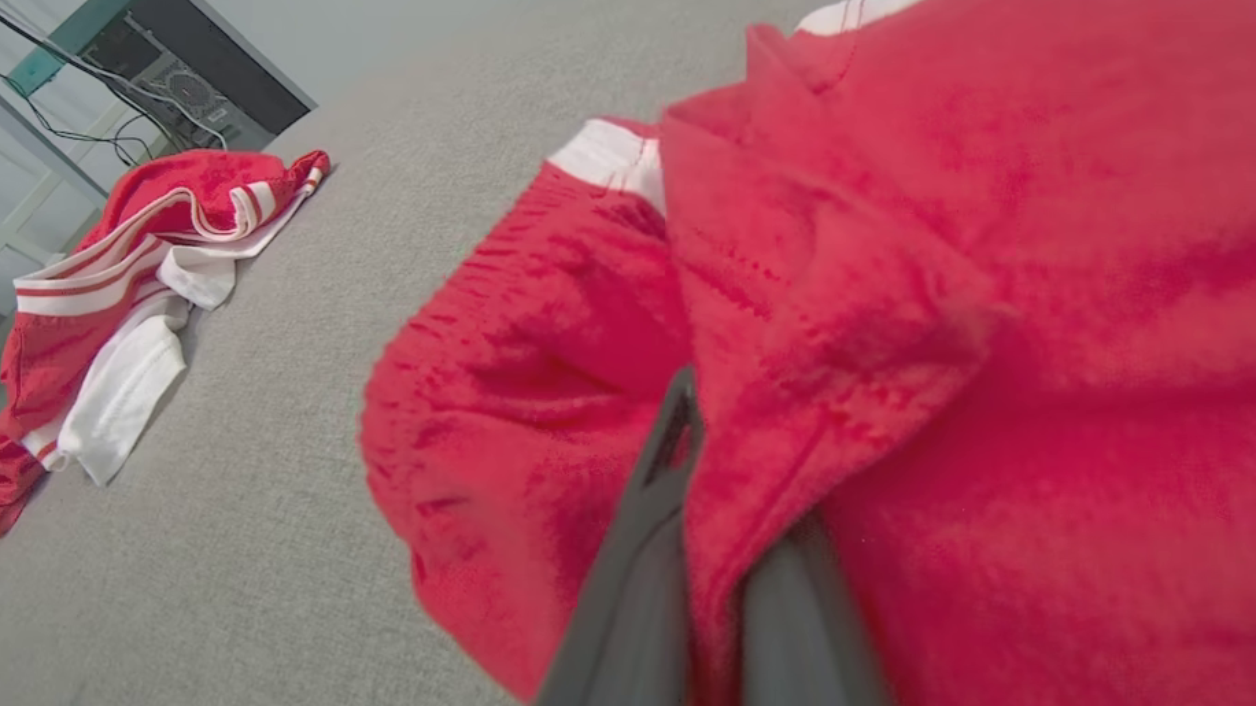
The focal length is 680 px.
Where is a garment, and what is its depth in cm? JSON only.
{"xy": [199, 207], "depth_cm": 35.9}
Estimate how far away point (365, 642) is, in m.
0.177
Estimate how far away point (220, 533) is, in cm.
23.4
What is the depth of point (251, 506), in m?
0.233
